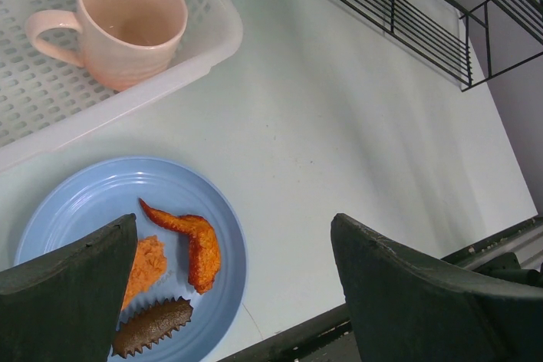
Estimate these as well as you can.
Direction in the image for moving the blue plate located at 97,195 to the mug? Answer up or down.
up
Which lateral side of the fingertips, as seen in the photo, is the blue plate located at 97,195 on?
left
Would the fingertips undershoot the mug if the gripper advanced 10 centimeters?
yes
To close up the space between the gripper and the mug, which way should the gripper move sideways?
left
